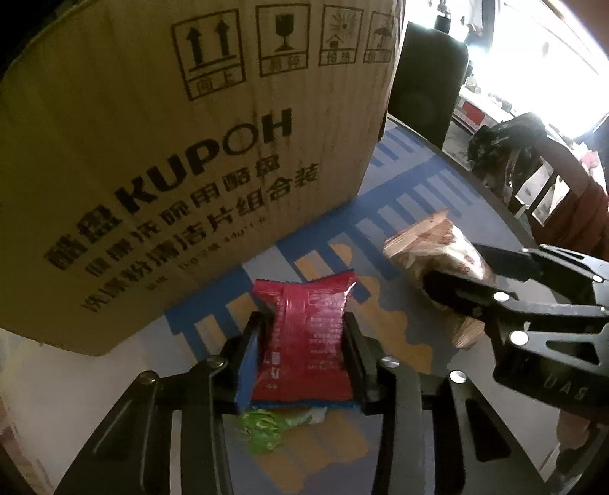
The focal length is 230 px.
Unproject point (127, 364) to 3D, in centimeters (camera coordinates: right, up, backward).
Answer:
(-11.7, -7.1, -11.3)

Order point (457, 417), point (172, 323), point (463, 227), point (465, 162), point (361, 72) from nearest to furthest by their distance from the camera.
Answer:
point (457, 417)
point (361, 72)
point (172, 323)
point (463, 227)
point (465, 162)

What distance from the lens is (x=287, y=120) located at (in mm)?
72

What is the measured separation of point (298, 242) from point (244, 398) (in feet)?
0.339

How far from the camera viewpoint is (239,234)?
0.375 feet

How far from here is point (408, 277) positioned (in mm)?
142

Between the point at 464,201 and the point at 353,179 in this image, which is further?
the point at 464,201

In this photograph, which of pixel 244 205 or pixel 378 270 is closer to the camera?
pixel 244 205

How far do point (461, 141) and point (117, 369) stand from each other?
2.108 meters

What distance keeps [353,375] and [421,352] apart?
0.067 m

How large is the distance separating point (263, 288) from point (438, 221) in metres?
0.113

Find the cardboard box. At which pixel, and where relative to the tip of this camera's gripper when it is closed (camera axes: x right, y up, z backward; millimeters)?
(183, 160), offset (-36, 65, 70)

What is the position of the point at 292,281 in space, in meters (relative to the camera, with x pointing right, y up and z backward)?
(-0.006, -0.013, -0.141)

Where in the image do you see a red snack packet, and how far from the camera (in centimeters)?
[304,335], 10.1 centimeters

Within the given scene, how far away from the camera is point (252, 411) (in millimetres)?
92

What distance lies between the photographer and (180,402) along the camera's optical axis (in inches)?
2.39

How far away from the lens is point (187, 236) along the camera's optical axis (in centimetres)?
9.0

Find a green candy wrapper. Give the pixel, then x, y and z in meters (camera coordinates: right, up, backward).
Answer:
(265, 427), at (-0.017, -0.078, -0.087)

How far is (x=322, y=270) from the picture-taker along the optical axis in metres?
0.144

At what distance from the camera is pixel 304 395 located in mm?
89
